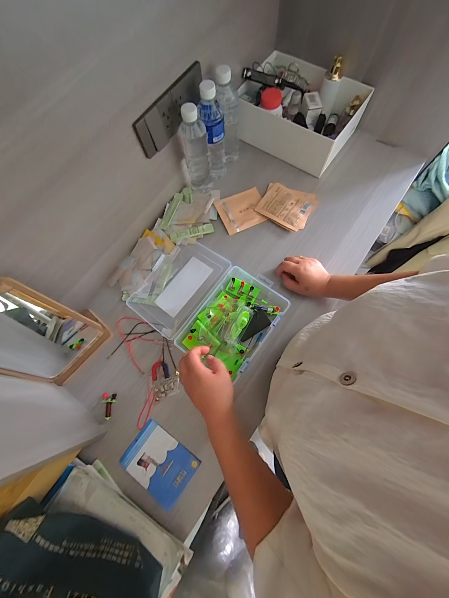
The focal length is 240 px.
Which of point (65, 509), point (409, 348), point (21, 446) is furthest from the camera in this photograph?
point (65, 509)

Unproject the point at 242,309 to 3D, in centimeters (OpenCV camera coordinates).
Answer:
(3.9, 2.3, 52.3)

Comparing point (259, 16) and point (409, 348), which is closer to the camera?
point (409, 348)

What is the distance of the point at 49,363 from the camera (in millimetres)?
575

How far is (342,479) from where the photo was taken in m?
0.19

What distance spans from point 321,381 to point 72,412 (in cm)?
49.6

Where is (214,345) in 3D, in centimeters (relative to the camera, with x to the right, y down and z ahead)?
(-2.2, 10.1, 51.9)

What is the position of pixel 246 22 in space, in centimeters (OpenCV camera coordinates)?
(5.2, -65.6, 57.4)

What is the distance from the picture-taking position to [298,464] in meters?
0.23

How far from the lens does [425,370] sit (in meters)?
0.19

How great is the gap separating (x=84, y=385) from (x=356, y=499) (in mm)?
550

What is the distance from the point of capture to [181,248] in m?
0.62

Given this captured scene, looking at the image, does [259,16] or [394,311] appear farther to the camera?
[259,16]

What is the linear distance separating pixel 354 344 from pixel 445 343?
7.4 cm

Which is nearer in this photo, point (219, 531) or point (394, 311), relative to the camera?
point (394, 311)

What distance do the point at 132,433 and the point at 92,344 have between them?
8.55 inches

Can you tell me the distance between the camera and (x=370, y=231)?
0.62 metres

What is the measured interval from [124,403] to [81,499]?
17.6cm

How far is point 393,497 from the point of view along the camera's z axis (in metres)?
0.16

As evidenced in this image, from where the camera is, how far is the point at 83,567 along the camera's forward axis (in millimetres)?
373

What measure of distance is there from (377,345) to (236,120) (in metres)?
0.65

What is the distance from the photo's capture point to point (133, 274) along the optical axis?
612mm

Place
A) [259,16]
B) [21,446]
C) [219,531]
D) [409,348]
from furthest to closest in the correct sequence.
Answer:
[219,531], [259,16], [21,446], [409,348]
